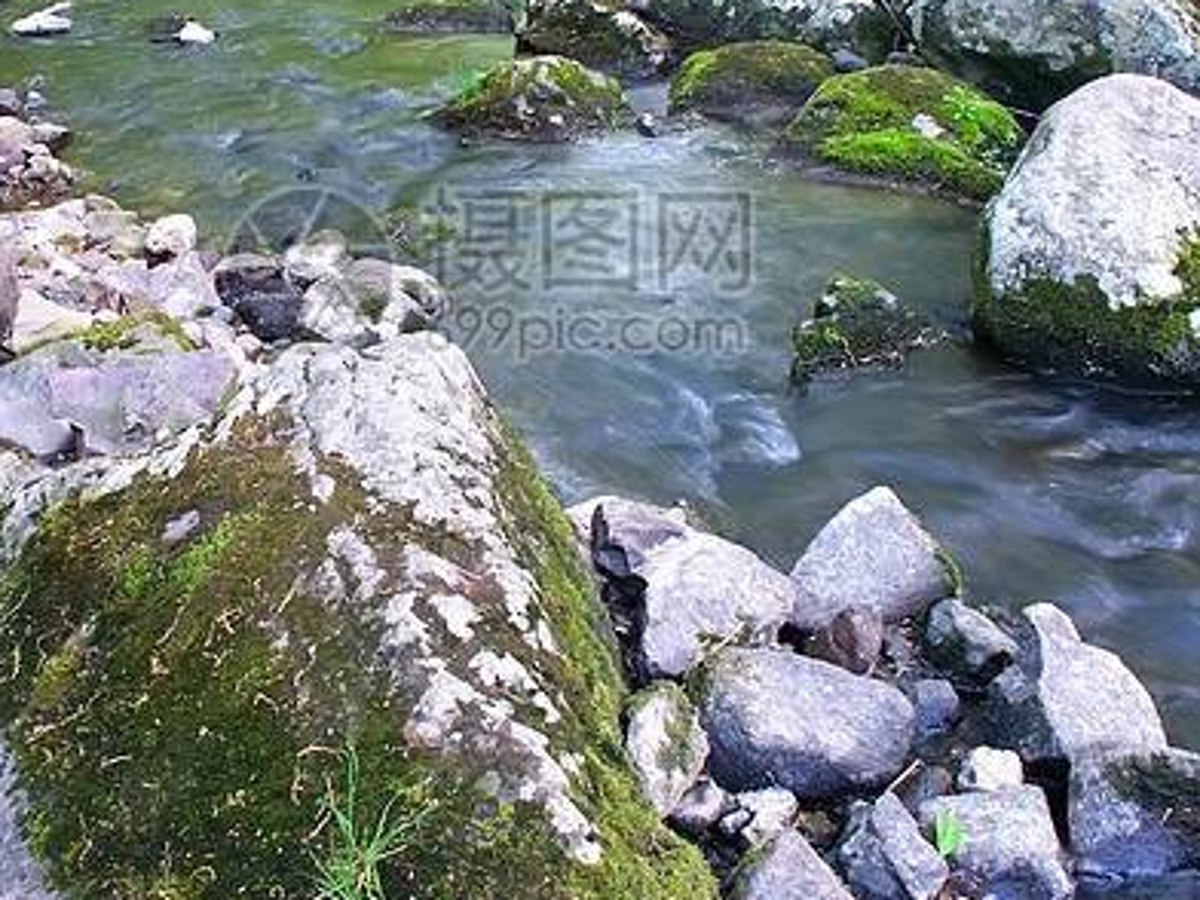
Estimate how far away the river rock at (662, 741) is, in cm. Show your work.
Endpoints: (642, 689), (689, 792)
True span ≈ 27.8 cm
Span in pixels = √((689 − 642)² + (792 − 689)²) = 113 px
Focal length ≈ 1210 px
Depth = focal length × true span ÷ span in pixels = 1210 × 27.8 ÷ 113 = 297.7 cm
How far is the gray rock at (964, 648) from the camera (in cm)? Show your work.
Endpoints: (926, 615), (1005, 668)
True span ≈ 28.2 cm
Span in pixels = √((1005 − 926)² + (668 − 615)²) = 95 px
Depth = focal length × true span ÷ span in pixels = 1210 × 28.2 ÷ 95 = 359.2 cm
